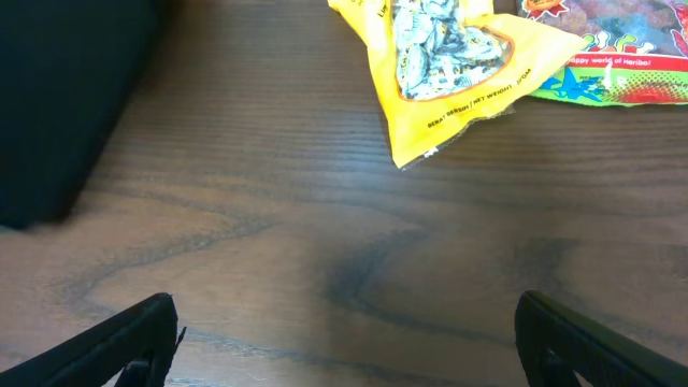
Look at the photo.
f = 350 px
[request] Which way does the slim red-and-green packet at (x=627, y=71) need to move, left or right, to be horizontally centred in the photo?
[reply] left
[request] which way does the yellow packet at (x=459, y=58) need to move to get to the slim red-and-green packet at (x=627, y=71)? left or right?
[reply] right
